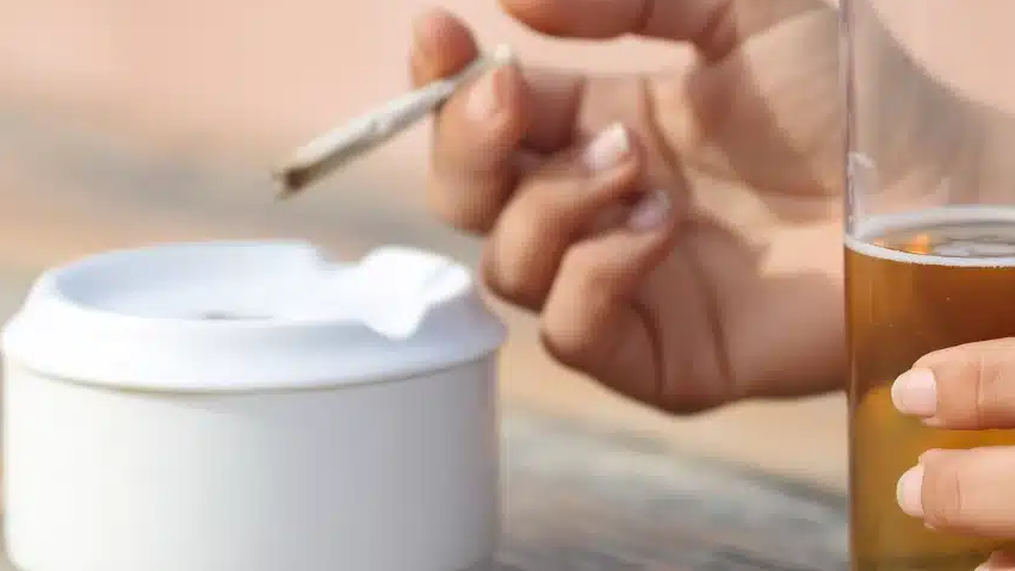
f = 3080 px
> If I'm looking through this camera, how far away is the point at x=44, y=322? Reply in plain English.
Measured from the camera, the point at x=44, y=322 is 656 millimeters away.
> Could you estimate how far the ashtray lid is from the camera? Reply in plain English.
From the viewpoint of this photo, the ashtray lid is 694 millimeters away.
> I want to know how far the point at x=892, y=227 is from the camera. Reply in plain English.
Measured from the camera, the point at x=892, y=227 is 629 millimeters away.
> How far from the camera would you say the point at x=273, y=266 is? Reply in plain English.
As far as I can tell, the point at x=273, y=266 is 714 millimeters from the camera.
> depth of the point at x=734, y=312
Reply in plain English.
Looking through the camera, the point at x=734, y=312 is about 821 millimeters away.
